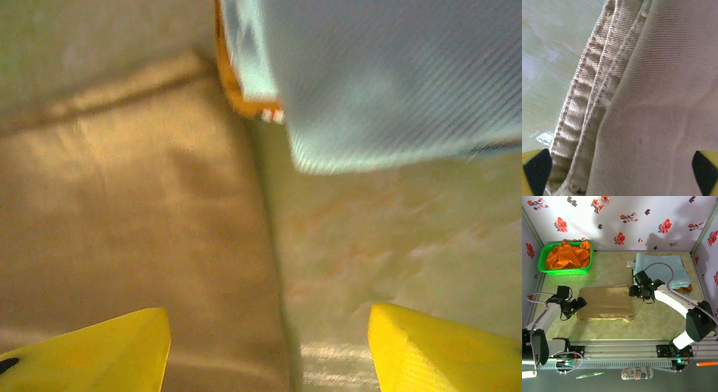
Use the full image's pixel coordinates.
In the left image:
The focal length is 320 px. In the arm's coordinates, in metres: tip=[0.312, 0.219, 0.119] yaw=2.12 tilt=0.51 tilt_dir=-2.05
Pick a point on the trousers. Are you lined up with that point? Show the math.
Trousers: at (122, 220)
Where the gripper would land: (316, 255)
Offset right in the picture ~ -0.137 m
Offset up in the picture ~ 0.022 m
Picture right, in the arm's axes = (cos(yaw), sin(yaw)) = (cos(2.12), sin(2.12)) = (-0.522, 0.853)
Picture up, in the arm's axes = (-sin(yaw), cos(yaw)) = (-0.853, -0.522)
Move = offset right * picture right + offset up * picture up = -0.137 * (-0.522, 0.853) + 0.022 * (-0.853, -0.522) = (0.053, -0.128) m
Goal = tip + move = (0.312, 0.219) + (0.053, -0.128) = (0.365, 0.091) m
Length of the move = sqrt(0.053**2 + (-0.128)**2) = 0.139 m
Lined up (within 0.02 m)? 0.139 >= 0.02, so no
